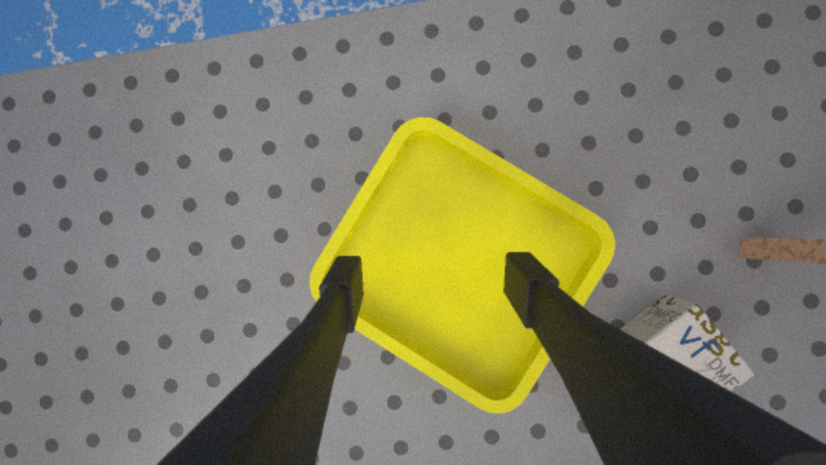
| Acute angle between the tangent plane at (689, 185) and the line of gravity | 90° |
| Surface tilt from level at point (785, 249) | 90° |
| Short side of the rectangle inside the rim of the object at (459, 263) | 98 mm |
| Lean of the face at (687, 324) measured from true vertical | 89° |
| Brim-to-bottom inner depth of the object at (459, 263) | 11 mm |
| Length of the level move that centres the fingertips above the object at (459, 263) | 13 mm |
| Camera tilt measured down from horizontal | 87° |
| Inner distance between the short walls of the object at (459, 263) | 111 mm |
